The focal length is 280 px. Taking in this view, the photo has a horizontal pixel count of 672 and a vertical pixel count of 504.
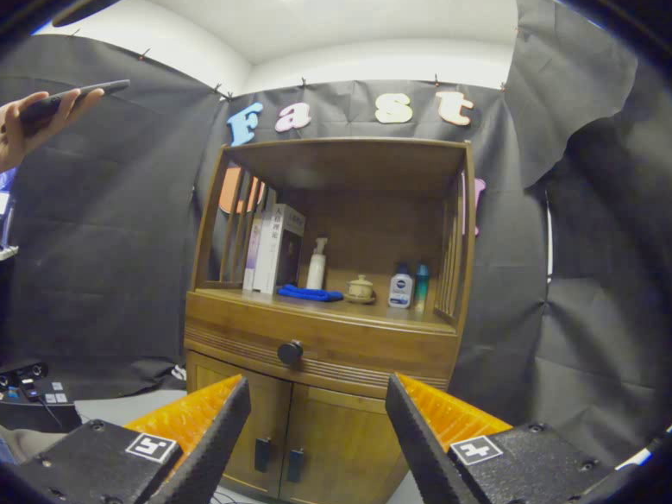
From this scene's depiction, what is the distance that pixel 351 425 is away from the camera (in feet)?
1.451

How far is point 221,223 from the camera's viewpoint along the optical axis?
1343mm

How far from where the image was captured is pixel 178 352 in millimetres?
1320

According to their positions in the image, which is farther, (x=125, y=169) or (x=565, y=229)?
(x=125, y=169)

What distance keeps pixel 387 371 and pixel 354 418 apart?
136 mm

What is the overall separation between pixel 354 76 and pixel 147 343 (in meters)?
2.063

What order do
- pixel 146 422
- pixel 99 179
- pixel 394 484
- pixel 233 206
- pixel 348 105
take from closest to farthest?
pixel 146 422 → pixel 394 484 → pixel 233 206 → pixel 99 179 → pixel 348 105

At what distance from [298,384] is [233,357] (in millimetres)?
150

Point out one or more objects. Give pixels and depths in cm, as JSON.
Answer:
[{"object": "teal bottle", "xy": [421, 283], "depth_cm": 78.2}, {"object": "wooden cabinet", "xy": [327, 362], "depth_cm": 46.4}, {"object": "small lidded pot", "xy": [360, 287], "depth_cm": 76.5}, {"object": "white pump bottle", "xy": [317, 264], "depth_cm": 82.8}]

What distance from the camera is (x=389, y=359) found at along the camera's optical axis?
1.444 feet

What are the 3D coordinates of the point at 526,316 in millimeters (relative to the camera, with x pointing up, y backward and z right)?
(-263, -887, 743)

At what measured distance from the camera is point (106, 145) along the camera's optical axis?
3.024 feet

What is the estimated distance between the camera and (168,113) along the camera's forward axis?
1206 millimetres

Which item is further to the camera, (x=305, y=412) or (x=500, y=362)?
(x=500, y=362)

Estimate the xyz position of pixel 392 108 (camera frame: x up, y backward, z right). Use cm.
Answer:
(81.9, -120.9, 28.0)

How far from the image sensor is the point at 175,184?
4.270 ft

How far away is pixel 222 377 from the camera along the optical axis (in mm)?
515

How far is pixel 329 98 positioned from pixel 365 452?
1.681 m
